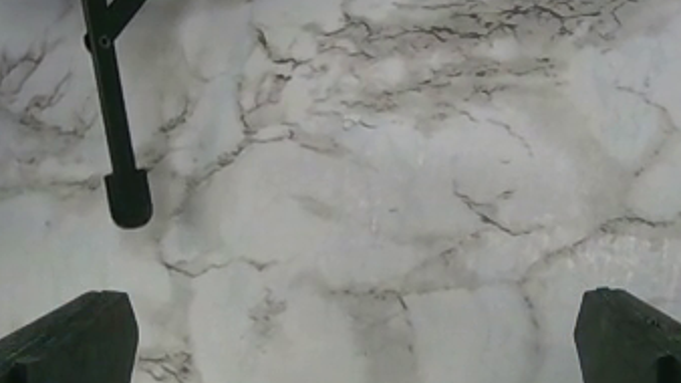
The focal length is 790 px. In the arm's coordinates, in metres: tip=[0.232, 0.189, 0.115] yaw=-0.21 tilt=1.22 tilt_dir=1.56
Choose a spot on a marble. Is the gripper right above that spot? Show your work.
Marble: at (522, 33)
Where the gripper would land: (527, 361)
Offset right in the image ≈ 0.006 m
Offset up in the image ≈ 0.105 m
Image right, in the arm's axes = (cos(yaw), sin(yaw)) = (cos(-0.21), sin(-0.21)) = (0.978, -0.208)
Image up, in the arm's axes = (-sin(yaw), cos(yaw)) = (0.208, 0.978)
Move = offset right · image right + offset up · image up = 0.006 · (0.978, -0.208) + 0.105 · (0.208, 0.978) = (0.028, 0.101) m
Goal = tip + move = (0.232, 0.189) + (0.028, 0.101) = (0.260, 0.290) m
Distance to move = √(0.028² + 0.101²) = 0.105 m
Lined up (within 0.02 m)? 0.105 ≥ 0.02, so no
